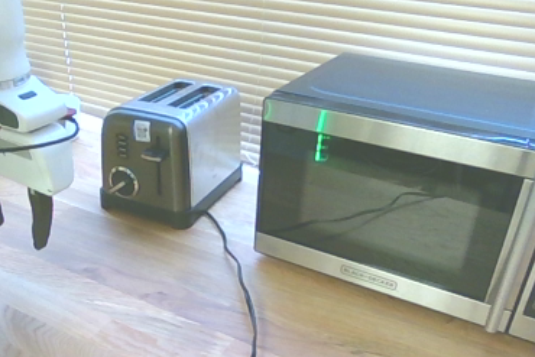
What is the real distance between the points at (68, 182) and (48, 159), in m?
0.042
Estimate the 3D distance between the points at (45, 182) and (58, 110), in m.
0.081
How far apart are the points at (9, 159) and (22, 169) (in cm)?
2.2
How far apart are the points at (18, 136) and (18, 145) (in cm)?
2.8
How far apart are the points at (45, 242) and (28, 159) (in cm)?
12.7
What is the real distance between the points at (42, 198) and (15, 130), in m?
0.096
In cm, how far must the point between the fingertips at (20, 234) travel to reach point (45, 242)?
4.8
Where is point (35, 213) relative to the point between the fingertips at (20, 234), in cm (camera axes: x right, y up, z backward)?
3.7, 2.7, 6.2
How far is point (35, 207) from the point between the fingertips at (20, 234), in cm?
8.5
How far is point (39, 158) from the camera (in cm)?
62.3
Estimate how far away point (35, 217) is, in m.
0.699
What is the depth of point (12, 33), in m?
0.599
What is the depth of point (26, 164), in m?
0.650
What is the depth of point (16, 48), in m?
0.614
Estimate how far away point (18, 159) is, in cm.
65.6
